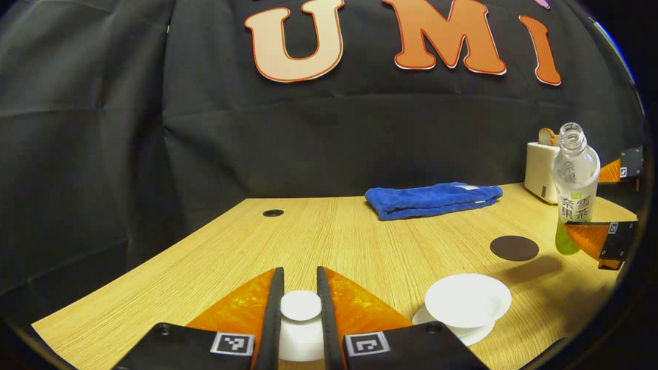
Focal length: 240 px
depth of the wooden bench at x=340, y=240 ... 18.0 inches
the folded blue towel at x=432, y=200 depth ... 21.7 inches
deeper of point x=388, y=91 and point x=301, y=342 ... point x=388, y=91
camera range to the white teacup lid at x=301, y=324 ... 3.7 inches
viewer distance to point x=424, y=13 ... 18.8 inches
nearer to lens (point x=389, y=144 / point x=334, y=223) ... point x=334, y=223
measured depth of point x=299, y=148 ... 27.6 inches
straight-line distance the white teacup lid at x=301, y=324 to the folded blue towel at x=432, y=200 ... 21.0 inches
